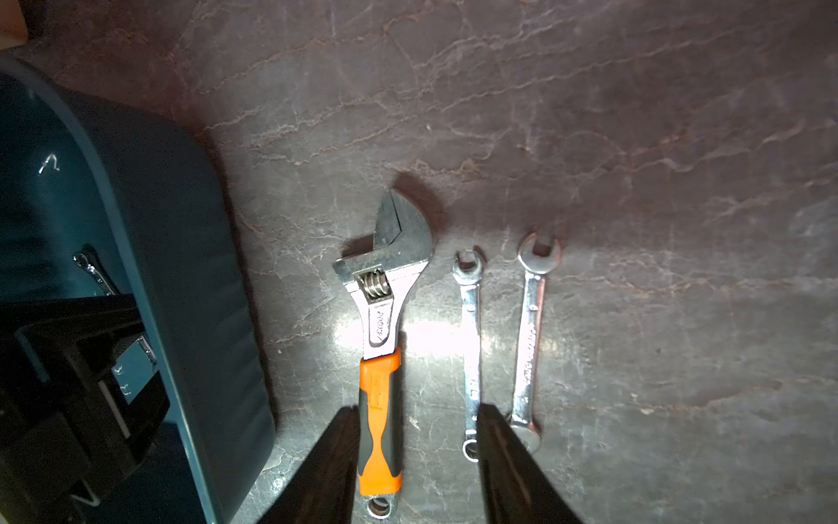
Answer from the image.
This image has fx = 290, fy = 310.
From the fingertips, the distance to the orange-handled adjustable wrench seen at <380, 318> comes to 72mm.
